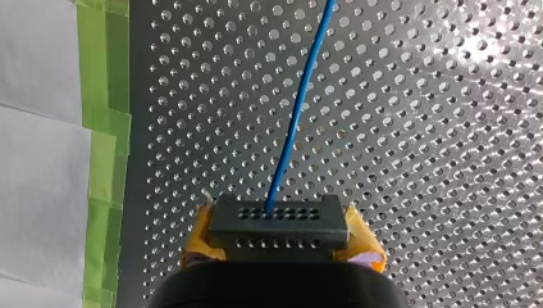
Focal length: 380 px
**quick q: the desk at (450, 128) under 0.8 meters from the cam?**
yes

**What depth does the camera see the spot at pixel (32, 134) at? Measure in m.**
0.415 meters

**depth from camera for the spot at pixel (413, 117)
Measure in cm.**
36.5 centimeters

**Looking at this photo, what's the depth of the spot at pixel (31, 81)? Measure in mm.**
392 millimeters

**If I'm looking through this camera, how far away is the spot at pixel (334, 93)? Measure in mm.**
364 millimeters

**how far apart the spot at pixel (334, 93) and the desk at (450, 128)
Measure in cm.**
11.6 centimeters

